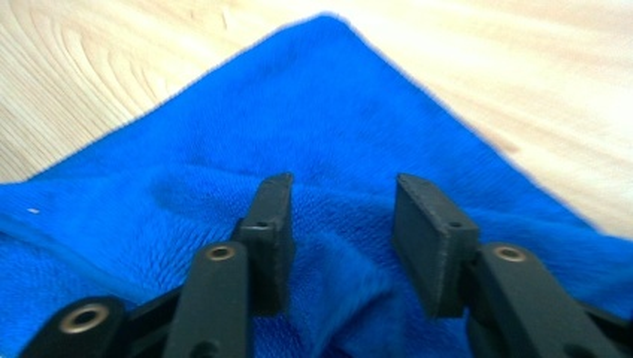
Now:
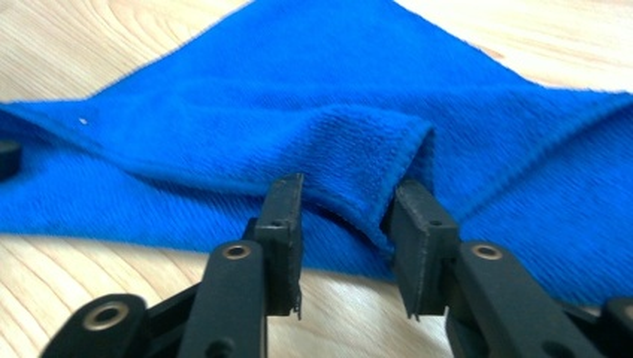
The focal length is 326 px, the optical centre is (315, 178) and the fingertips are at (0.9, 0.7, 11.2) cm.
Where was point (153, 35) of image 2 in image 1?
[128, 88]
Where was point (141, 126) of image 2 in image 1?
[99, 216]
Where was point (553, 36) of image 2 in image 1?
[574, 127]
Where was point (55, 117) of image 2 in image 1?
[3, 208]
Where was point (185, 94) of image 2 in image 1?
[153, 179]
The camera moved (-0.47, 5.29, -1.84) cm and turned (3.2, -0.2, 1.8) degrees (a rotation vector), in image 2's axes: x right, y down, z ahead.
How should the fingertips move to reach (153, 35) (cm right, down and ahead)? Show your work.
In image 1: (128, 88)
Lens distortion: small
Corrected for the turn = (128, 88) rotated by (-3.2, 0.2, -1.8) degrees = (130, 113)
Parallax in y = 113 - 35 = 78 px
Pixels from centre = 113 - 178 = -65 px
Depth = (focal length * move down - pixels from centre * move ahead) / parallax = (326 * 5.29 - (-65) * (-1.84)) / 78 = (1724.54 - 119.6) / 78 = 1604.94 / 78 = 20.6 cm
Right of the camera ≈ -10.5 cm
Down from the camera ≈ -9.1 cm
Offset = (right, down, depth) - fingertips = (-10.5, -9.1, 20.6) - (0.9, 0.7, 11.2) = (-11.4, -9.8, 9.4) cm
Between the fingers? no
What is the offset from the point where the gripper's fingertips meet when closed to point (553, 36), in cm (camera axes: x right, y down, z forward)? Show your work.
In image 1: (574, 127)
Lens distortion: small
Corrected for the turn = (574, 127) rotated by (-3.2, 0.2, -1.8) degrees = (572, 137)
Parallax in y = 137 - 36 = 101 px
Pixels from centre = 137 - 178 = -41 px
Depth = (focal length * move down - pixels from centre * move ahead) / parallax = (326 * 5.29 - (-41) * (-1.84)) / 101 = (1724.54 - 75.44) / 101 = 1649.1 / 101 = 16.3 cm
Right of the camera ≈ 12.0 cm
Down from the camera ≈ -7.2 cm
Offset = (right, down, depth) - fingertips = (12.0, -7.2, 16.3) - (0.9, 0.7, 11.2) = (11.1, -7.9, 5.1) cm
Between the fingers? no
